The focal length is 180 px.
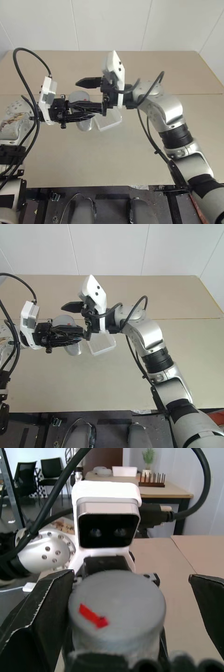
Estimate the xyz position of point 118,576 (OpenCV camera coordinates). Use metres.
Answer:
(0.004, 0.010, 0.106)

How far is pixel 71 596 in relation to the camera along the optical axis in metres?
0.09

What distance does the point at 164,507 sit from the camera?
5.86 inches

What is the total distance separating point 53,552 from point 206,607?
17.8 cm

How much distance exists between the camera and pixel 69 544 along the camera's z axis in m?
0.22

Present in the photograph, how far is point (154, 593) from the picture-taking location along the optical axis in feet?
0.30

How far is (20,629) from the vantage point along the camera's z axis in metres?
0.06

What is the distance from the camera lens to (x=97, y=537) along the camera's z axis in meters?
0.14

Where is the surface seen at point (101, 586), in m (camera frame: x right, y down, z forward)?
(-0.006, 0.014, 0.097)

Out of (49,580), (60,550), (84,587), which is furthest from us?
(60,550)

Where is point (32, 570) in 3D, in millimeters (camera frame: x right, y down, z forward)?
(-99, 14, 232)

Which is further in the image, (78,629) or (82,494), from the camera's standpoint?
(82,494)

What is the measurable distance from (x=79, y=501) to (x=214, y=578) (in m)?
0.09

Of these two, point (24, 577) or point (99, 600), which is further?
point (24, 577)

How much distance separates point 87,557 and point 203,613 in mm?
98

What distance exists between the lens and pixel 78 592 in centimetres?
9.2

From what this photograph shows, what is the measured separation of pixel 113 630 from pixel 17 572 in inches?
7.92

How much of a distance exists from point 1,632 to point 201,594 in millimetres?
83

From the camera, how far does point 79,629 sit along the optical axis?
7.6 cm

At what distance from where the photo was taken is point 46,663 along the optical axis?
0.209ft

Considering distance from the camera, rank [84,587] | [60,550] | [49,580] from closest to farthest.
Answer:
1. [49,580]
2. [84,587]
3. [60,550]

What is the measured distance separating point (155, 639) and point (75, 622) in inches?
1.41

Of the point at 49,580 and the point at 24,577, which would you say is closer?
the point at 49,580
